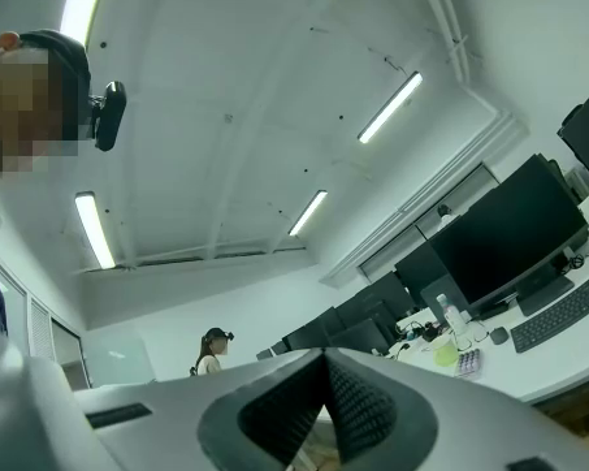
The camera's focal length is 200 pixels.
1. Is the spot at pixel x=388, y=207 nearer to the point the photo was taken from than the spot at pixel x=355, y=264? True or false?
True
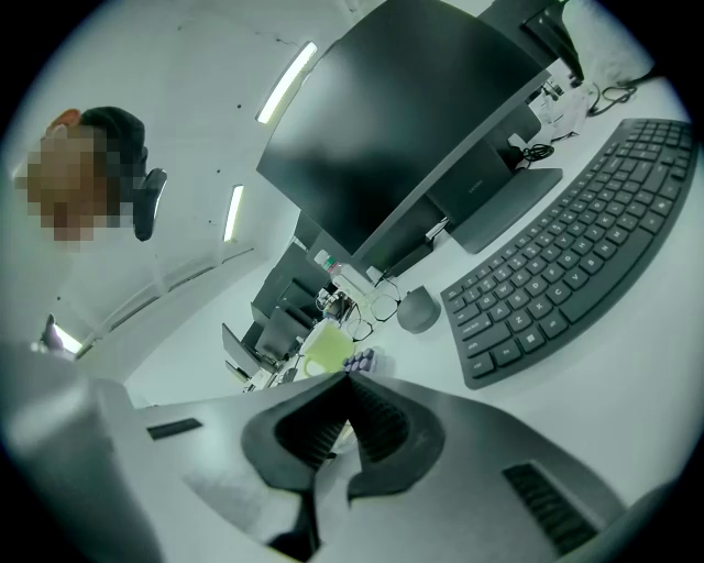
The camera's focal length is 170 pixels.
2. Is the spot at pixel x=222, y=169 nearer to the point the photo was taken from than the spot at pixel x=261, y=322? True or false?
False
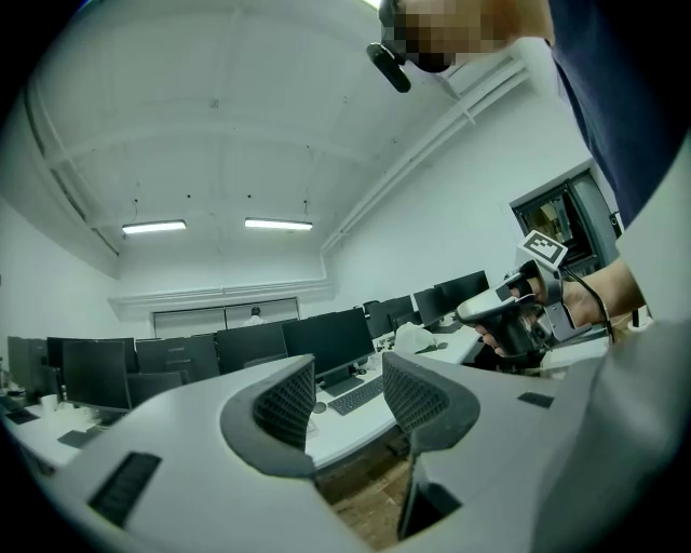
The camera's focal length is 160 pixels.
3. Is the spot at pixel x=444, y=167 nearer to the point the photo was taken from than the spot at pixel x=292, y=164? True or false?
True
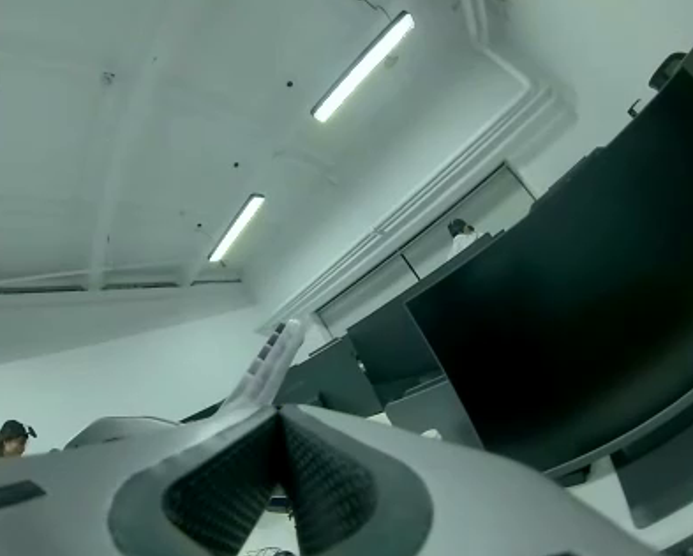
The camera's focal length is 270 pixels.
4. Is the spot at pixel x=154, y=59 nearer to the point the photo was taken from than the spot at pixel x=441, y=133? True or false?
True
